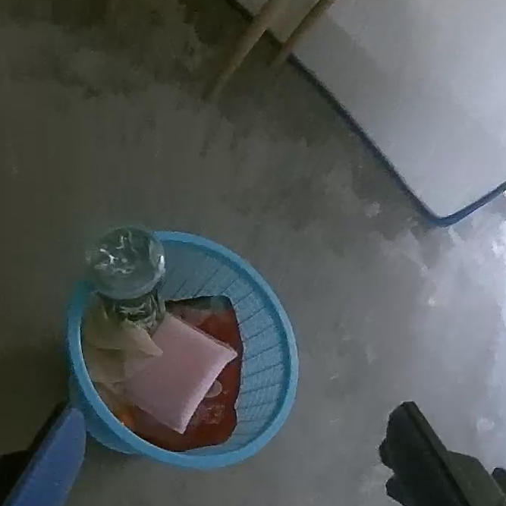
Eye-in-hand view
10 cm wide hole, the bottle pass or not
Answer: yes
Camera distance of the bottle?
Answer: 41.4 cm
